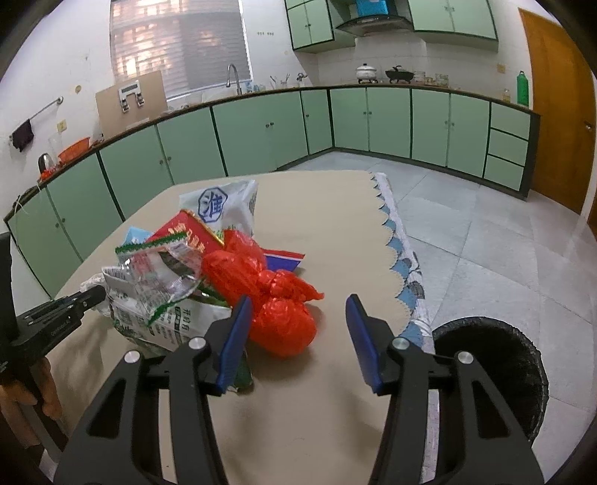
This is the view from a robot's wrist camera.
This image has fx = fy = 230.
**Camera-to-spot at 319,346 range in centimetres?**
16.0

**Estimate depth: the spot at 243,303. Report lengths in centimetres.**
10.4

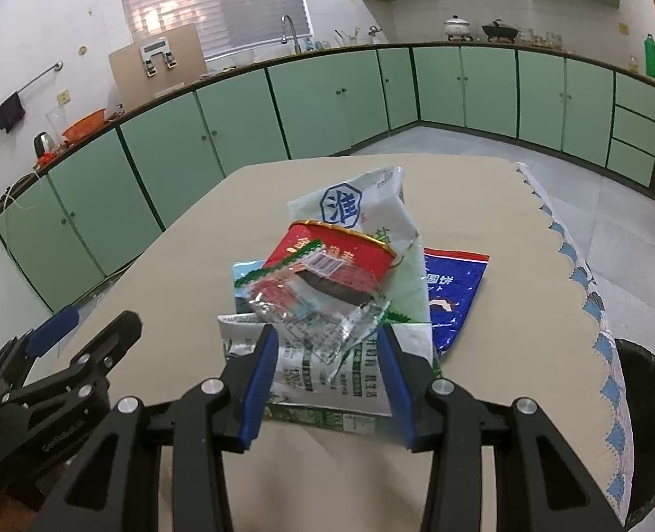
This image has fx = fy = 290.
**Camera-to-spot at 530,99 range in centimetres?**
137.1

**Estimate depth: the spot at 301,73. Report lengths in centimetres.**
146.4

